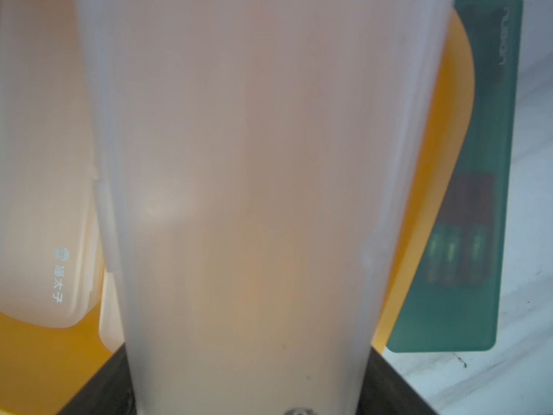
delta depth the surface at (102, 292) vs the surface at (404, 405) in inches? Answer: approx. 3.9 inches
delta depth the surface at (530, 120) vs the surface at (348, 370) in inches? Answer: approx. 4.3 inches
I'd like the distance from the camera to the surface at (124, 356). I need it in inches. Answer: approx. 3.0 inches
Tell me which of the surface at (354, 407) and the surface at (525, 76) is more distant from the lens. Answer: the surface at (525, 76)
